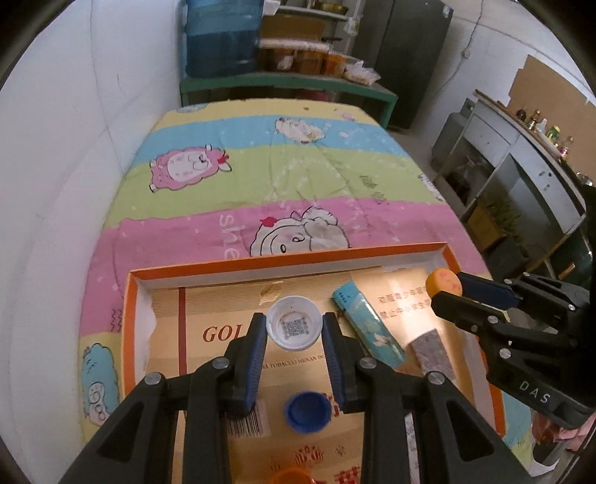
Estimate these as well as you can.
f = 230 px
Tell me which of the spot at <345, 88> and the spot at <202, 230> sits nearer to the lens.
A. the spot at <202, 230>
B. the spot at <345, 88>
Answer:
A
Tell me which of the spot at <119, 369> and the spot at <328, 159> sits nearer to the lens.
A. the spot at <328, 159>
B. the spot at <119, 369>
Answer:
B
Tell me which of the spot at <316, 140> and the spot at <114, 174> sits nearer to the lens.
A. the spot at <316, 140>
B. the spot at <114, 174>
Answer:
B
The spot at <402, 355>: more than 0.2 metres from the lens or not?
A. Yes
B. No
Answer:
B
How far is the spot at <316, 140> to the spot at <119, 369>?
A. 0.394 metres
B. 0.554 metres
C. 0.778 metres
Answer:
A
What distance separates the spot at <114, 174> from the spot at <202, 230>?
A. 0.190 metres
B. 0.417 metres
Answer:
A
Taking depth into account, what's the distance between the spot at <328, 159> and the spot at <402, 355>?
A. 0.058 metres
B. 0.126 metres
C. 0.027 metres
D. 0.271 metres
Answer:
D
